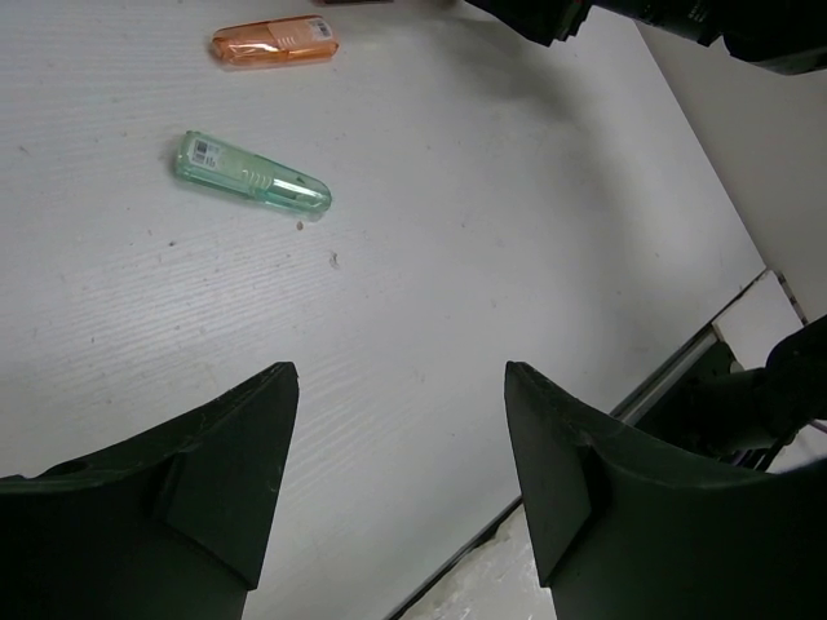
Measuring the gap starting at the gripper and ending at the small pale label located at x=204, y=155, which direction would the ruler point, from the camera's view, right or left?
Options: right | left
left
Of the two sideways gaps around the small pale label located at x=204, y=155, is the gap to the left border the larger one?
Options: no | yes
no
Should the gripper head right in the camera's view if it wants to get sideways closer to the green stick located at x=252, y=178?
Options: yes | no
no
